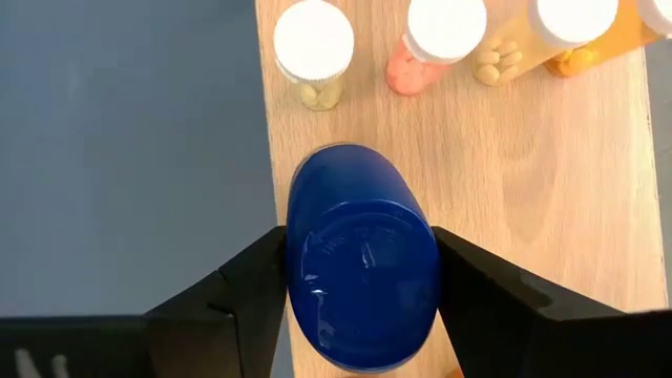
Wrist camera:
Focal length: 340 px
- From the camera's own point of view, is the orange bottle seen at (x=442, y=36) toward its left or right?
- right
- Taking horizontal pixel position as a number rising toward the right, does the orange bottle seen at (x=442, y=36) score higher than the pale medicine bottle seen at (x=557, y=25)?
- no
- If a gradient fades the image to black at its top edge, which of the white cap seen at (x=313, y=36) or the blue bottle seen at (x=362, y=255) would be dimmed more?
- the white cap
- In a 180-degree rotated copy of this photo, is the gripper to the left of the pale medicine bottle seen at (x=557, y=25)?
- no
